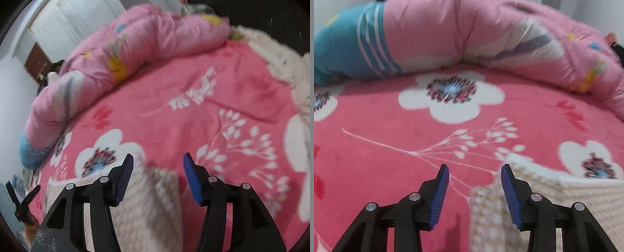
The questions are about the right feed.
Check whether the distance from the camera to the rolled pink quilt near (x=472, y=37) exceeds 24 in. (yes/no)
no
The pink floral bedsheet near (x=380, y=144) and the point at (x=534, y=197): distance?
9.6 in
What's the depth to the pink floral bedsheet near (x=380, y=144)?
8.8 in
From the camera, how far is the point at (x=446, y=43)?
13.3 in
farther from camera: the point at (x=453, y=11) or the point at (x=522, y=29)?
the point at (x=522, y=29)
For this image, determine the depth of the point at (x=421, y=116).
11.3 in
Distance of the point at (x=450, y=72) from the lens?
17.1 in
